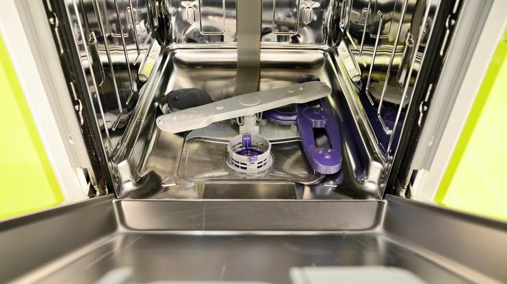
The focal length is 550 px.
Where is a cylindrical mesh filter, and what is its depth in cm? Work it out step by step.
Pixel: (249, 153)
Endpoints: (227, 152), (270, 155)
Size in pixels = √((270 - 227)² + (155 - 152)²) = 43 px
True size ≈ 8.3 cm
Distance from the camera = focal length × true size / size in pixels = 550 × 8.3 / 43 = 106.2 cm
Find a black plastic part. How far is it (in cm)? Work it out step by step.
Pixel: (187, 98)
Endpoints: (166, 99), (210, 98)
Size in pixels = √((210 - 166)² + (99 - 98)²) = 44 px
True size ≈ 9.6 cm
Distance from the camera = focal length × true size / size in pixels = 550 × 9.6 / 44 = 120.0 cm
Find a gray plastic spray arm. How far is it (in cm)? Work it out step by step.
Pixel: (241, 106)
Endpoints: (156, 124), (328, 87)
Size in pixels = √((328 - 156)² + (124 - 87)²) = 176 px
True size ≈ 33.8 cm
Distance from the camera = focal length × true size / size in pixels = 550 × 33.8 / 176 = 105.6 cm
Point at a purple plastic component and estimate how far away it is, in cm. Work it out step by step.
Pixel: (307, 137)
Endpoints: (296, 109), (340, 168)
Size in pixels = √((340 - 296)² + (168 - 109)²) = 74 px
True size ≈ 15.0 cm
Distance from the camera = focal length × true size / size in pixels = 550 × 15.0 / 74 = 111.5 cm
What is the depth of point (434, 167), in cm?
93.0
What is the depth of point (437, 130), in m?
0.888
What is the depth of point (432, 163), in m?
0.923
